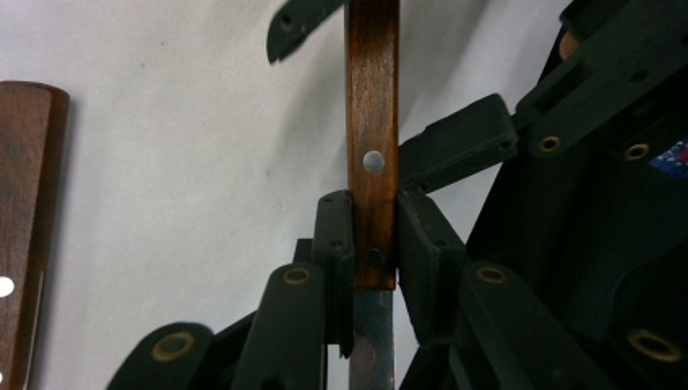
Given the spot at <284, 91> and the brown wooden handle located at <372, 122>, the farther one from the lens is the spot at <284, 91>.
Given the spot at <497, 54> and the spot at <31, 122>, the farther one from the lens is the spot at <497, 54>.
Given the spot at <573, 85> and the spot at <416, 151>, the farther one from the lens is the spot at <416, 151>.
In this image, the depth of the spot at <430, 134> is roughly 118 mm.
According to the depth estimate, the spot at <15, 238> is 104 mm from the camera.
